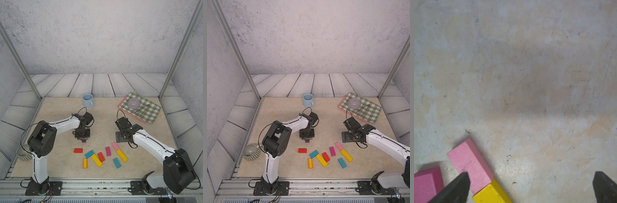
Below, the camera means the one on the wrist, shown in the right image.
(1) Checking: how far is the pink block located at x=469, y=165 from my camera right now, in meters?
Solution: roughly 0.158 metres
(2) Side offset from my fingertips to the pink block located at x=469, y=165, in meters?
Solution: 0.080 metres left
